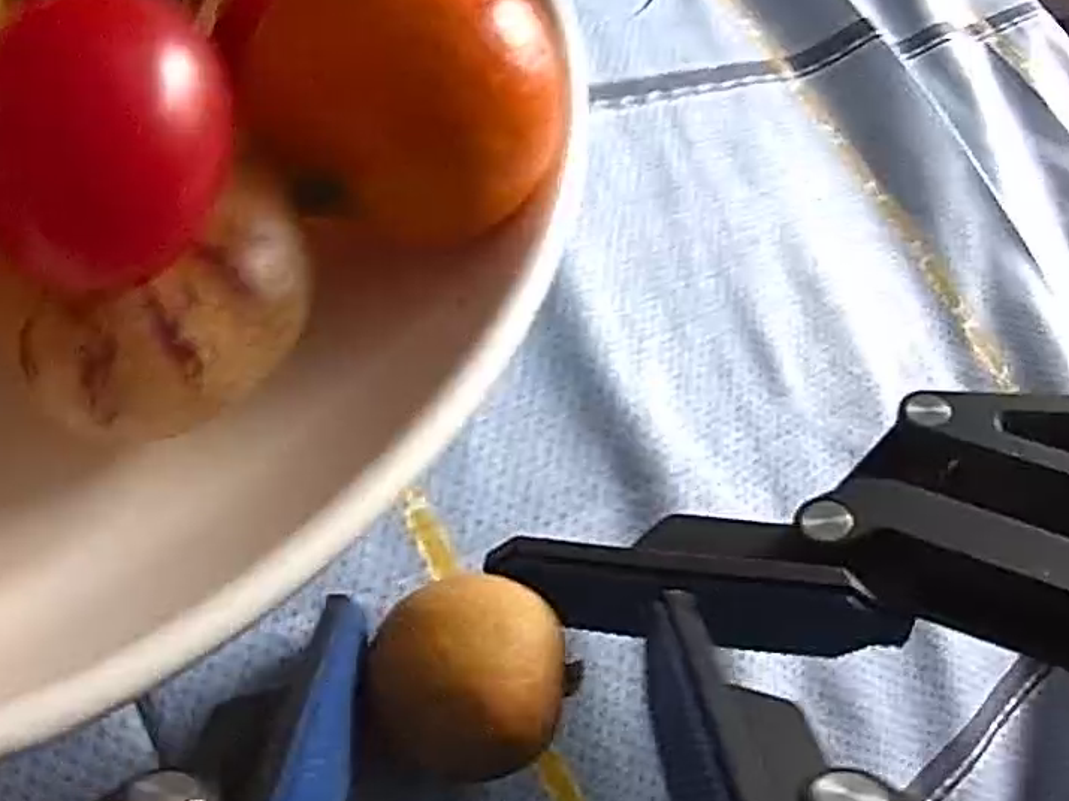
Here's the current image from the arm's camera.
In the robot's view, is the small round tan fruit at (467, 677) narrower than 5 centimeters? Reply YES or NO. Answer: YES
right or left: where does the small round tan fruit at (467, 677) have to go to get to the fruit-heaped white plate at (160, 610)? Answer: Left
